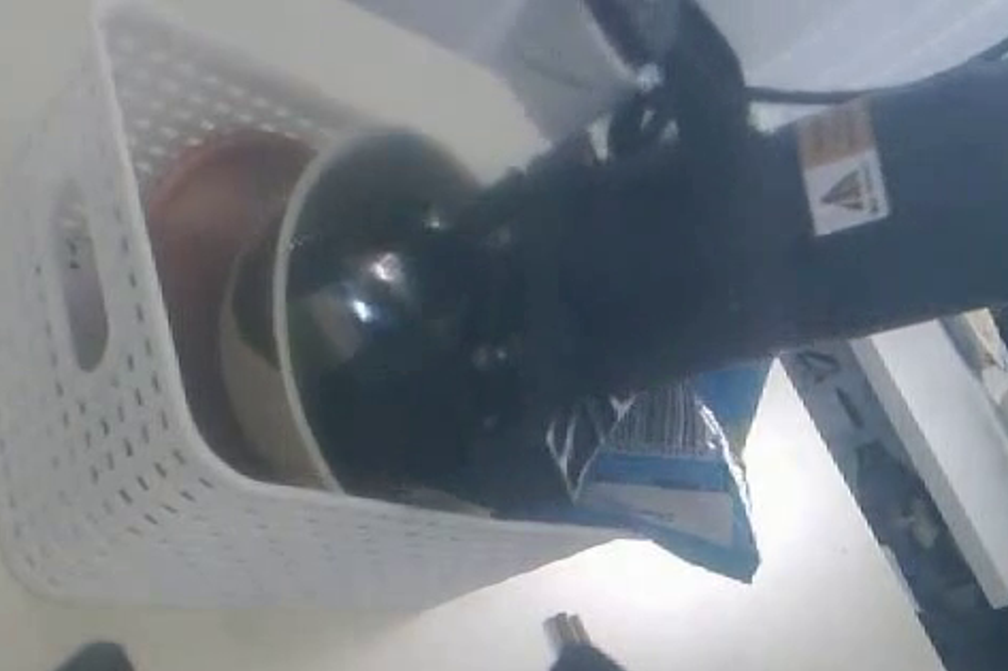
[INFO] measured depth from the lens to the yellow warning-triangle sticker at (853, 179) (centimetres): 22.2
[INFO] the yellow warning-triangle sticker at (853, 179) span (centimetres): 2.6
